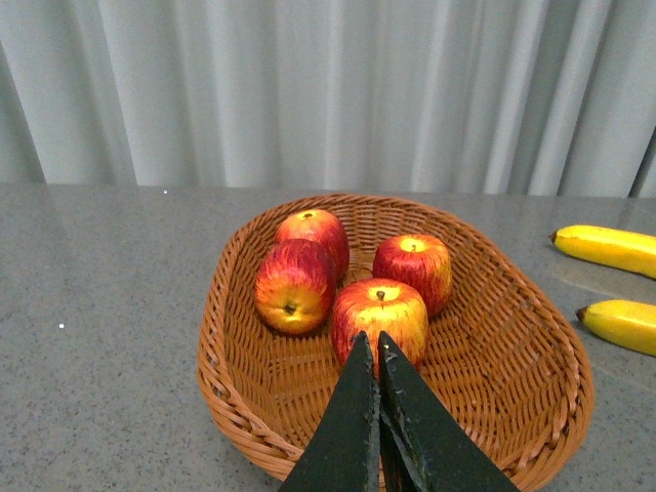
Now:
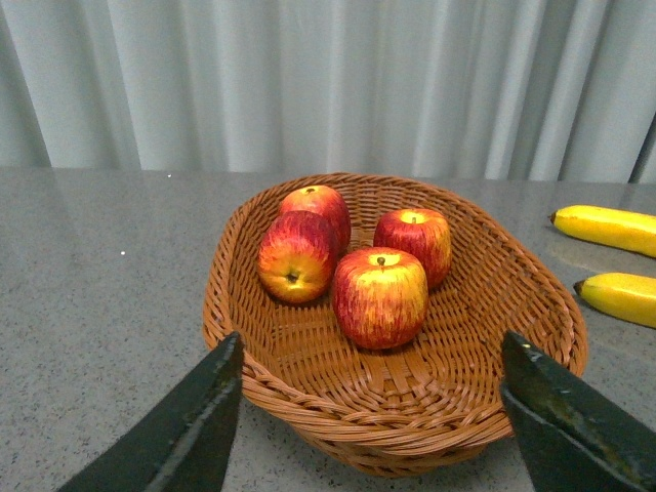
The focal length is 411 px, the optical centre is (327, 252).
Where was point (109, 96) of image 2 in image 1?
[104, 111]
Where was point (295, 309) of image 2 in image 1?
[293, 339]
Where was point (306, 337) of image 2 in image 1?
[304, 372]
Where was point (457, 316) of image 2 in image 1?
[458, 346]
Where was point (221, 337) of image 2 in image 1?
[216, 384]
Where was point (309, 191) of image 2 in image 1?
[306, 216]
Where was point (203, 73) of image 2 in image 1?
[199, 88]
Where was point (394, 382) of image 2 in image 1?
hidden
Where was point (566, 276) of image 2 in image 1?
[568, 300]
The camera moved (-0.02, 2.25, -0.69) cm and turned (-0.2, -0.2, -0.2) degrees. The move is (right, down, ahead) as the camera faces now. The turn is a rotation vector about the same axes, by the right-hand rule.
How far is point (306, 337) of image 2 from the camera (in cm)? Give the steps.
Same point in image 1: (304, 372)
Lens distortion: small
Corrected for the turn = (304, 372) rotated by (0.2, 0.2, 0.2) degrees = (305, 370)
Shift in y = 370 − 337 = 33 px
Pixels from centre = 370 − 252 = 118 px
Depth = (focal length × move down − pixels from centre × move ahead) / shift = (411 × 2.25 − 118 × (-0.69)) / 33 = (924.75 − (-81.42)) / 33 = 1006.17 / 33 = 30.5 cm
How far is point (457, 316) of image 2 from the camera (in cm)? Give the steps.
Same point in image 1: (458, 346)
Lens distortion: small
Corrected for the turn = (458, 346) rotated by (0.2, 0.2, 0.2) degrees = (459, 345)
Shift in y = 345 − 316 = 29 px
Pixels from centre = 345 − 252 = 93 px
Depth = (focal length × move down − pixels from centre × move ahead) / shift = (411 × 2.25 − 93 × (-0.69)) / 29 = (924.75 − (-64.17)) / 29 = 988.92 / 29 = 34.1 cm
